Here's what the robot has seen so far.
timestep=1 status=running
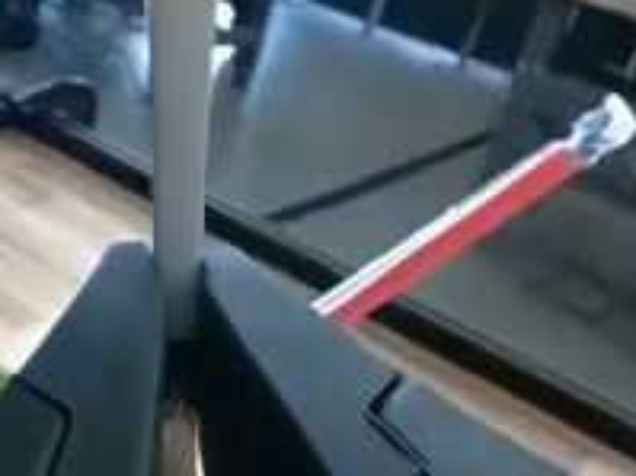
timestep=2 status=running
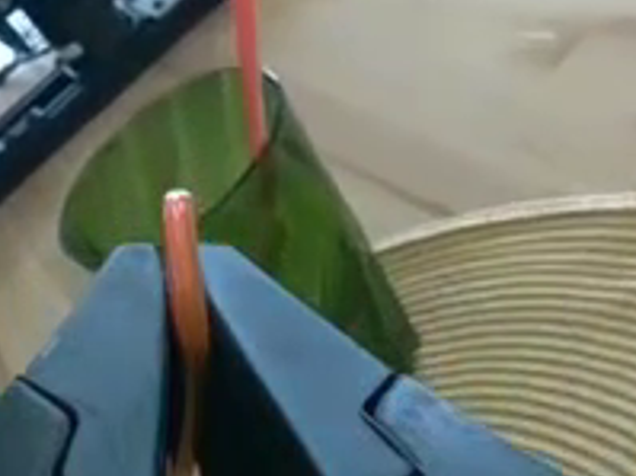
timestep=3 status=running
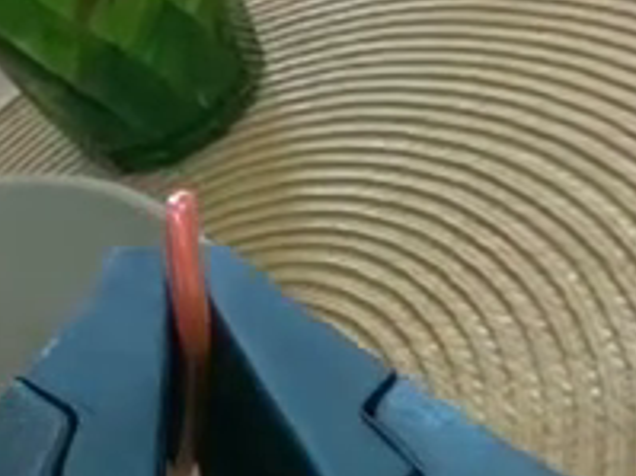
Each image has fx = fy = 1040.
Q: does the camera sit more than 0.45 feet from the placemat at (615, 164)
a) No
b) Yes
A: b)
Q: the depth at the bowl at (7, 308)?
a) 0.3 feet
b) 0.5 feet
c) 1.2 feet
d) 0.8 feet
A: d)
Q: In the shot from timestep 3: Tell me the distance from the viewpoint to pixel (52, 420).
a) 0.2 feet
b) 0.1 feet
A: a)
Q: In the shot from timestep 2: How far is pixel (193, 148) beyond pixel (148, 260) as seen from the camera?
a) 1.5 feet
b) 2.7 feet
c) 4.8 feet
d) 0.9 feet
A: d)
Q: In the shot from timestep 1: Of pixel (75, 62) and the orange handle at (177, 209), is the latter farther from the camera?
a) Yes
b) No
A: b)
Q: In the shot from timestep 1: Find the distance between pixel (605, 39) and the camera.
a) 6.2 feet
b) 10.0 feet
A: b)
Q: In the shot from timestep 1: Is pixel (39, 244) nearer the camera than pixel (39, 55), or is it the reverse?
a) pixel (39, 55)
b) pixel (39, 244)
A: b)
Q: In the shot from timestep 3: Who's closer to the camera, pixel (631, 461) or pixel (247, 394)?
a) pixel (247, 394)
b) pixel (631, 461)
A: a)
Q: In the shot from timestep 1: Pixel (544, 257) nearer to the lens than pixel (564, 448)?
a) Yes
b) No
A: b)
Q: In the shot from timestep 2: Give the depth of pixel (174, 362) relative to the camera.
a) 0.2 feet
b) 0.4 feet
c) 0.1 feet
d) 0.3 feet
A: d)
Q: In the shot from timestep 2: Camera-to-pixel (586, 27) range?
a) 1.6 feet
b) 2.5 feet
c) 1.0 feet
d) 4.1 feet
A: a)
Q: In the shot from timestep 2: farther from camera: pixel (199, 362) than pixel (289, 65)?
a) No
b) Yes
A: a)
